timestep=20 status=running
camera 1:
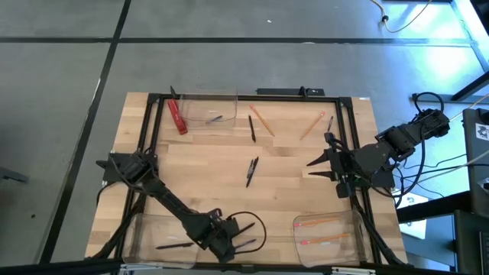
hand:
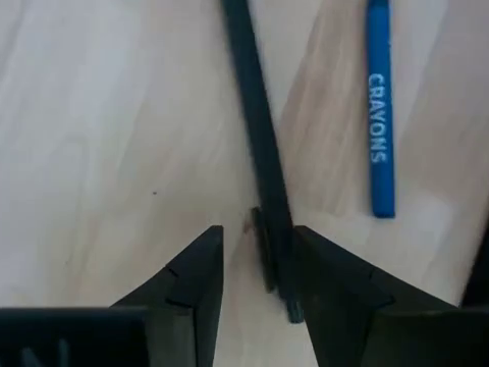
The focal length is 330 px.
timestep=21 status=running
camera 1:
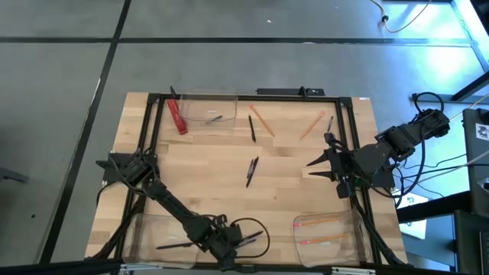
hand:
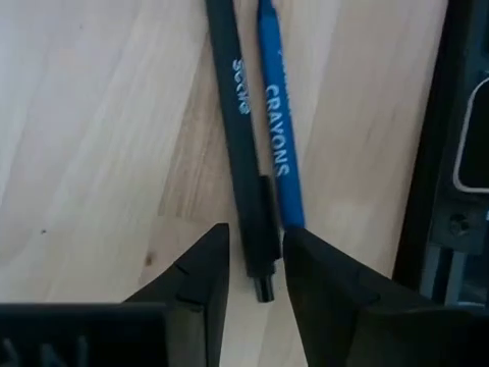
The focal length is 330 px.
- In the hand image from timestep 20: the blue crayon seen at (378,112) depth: 12 cm.
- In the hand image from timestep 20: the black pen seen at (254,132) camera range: 12 cm.
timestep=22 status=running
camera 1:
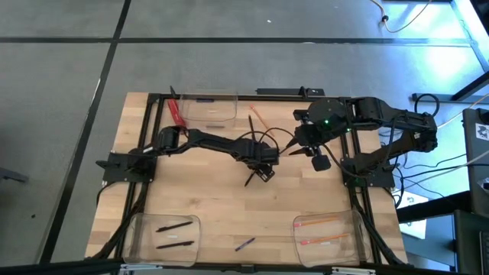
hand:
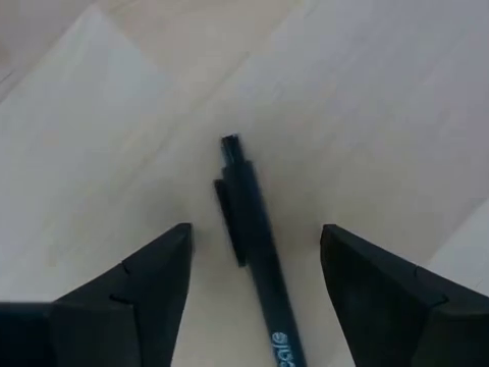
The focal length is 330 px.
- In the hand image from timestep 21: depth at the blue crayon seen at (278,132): 11 cm.
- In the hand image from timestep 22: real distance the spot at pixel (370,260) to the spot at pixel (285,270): 4 cm.
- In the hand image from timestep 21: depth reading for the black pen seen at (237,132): 11 cm.
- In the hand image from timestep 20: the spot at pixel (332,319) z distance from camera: 7 cm.
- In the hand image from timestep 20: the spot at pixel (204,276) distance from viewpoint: 7 cm.
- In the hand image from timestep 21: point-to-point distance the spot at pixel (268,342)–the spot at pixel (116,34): 12 cm.
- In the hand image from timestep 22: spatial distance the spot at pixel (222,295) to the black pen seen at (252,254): 2 cm.
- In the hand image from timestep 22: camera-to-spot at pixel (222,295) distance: 11 cm.
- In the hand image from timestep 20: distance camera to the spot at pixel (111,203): 11 cm.
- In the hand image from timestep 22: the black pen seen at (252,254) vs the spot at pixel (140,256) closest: The spot at pixel (140,256).
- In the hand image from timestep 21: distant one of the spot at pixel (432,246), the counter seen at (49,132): The spot at pixel (432,246).
